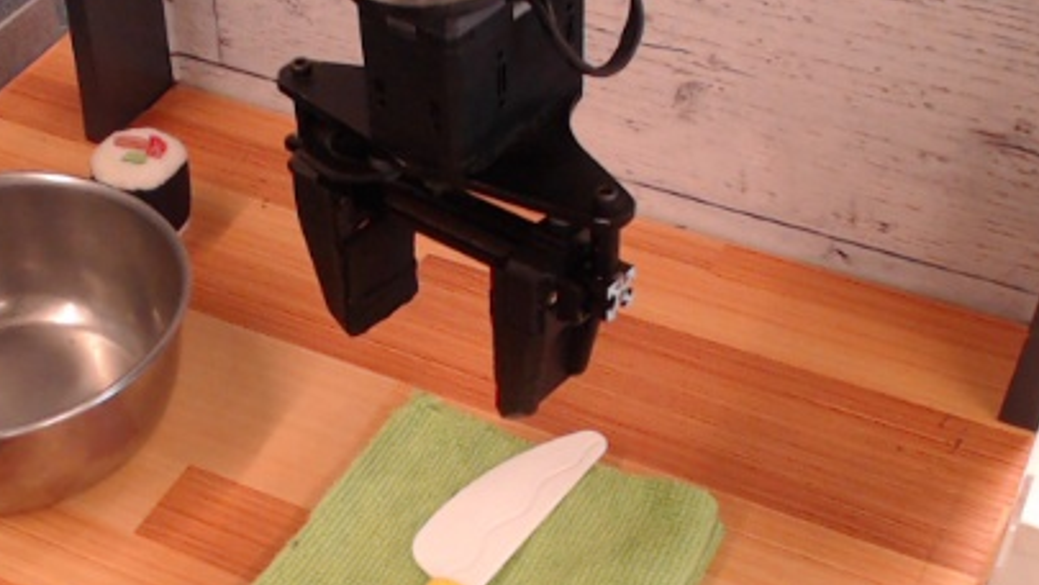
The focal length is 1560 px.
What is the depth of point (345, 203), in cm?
37.9
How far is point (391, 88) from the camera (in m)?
0.342
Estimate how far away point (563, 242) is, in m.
0.340
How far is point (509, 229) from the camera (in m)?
0.355
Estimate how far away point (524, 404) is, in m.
0.370
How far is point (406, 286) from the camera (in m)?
0.416
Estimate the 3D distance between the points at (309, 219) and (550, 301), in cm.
7.5
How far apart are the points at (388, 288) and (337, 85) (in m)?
0.060
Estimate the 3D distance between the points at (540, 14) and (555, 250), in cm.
5.1
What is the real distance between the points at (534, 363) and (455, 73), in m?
0.070
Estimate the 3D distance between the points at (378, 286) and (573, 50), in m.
0.084
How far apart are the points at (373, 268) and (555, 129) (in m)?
0.070
